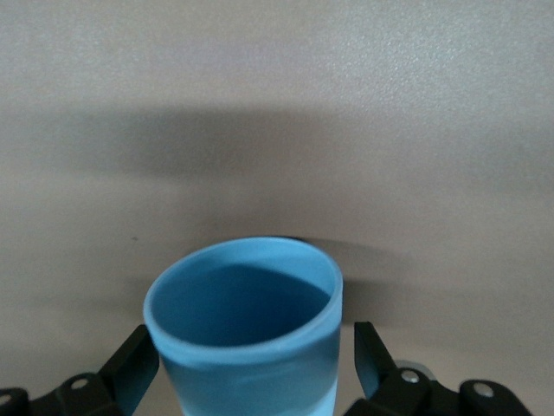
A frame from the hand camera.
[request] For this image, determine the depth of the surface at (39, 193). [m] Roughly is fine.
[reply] ~0.17 meters
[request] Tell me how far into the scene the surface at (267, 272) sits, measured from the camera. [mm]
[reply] ~169 millimeters
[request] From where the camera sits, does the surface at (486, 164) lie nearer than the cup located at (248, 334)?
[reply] yes
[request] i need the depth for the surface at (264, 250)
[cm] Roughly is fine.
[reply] ~17 centimeters
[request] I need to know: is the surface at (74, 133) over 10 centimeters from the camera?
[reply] yes
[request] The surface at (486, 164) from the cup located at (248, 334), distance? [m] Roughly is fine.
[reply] ~0.14 meters
